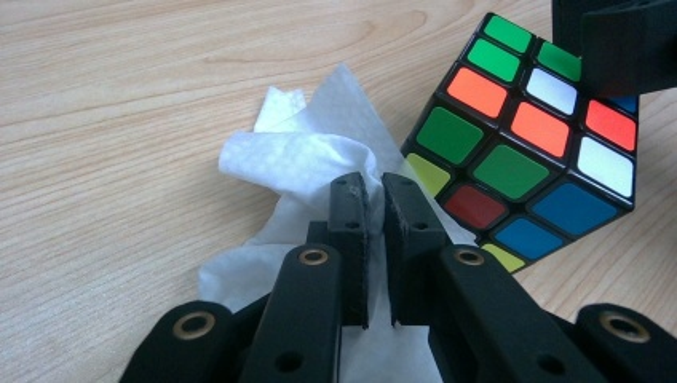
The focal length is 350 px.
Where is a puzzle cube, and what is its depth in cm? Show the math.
Pixel: (521, 147)
Edges: (434, 91), (620, 216)
Span in pixels = √((620 - 434)² + (216 - 91)²) = 224 px
True span ≈ 5.9 cm
Depth = focal length × true span / span in pixels = 350 × 5.9 / 224 = 9.2 cm
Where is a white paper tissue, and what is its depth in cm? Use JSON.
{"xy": [318, 141], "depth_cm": 9.3}
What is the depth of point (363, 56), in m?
0.181
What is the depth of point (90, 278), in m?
0.100
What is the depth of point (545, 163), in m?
0.091
